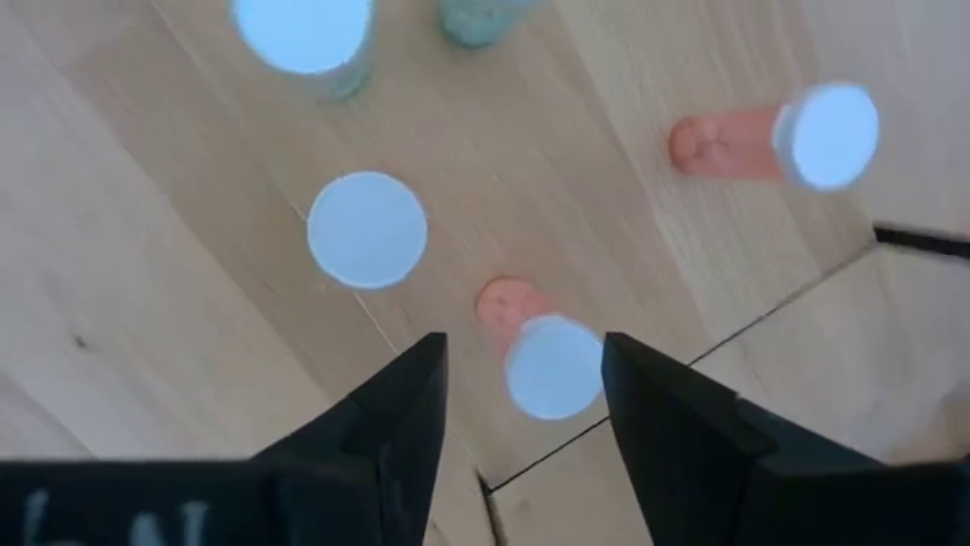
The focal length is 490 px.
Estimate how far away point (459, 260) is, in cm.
17.7
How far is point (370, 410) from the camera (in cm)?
6.8
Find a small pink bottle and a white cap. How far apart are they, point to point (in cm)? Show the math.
Small pink bottle: at (804, 141), depth ~ 12.5 cm
White cap: at (366, 222), depth ~ 10.7 cm
Gap in the image plane ~ 11.1 cm
Depth gap = 12.5 - 10.7 = 1.8 cm
Straight-line distance = sqrt(gap in the image plane**2 + depth gap**2) = sqrt(11.1**2 + 1.8**2) = 11.2 cm
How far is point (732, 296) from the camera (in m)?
0.201
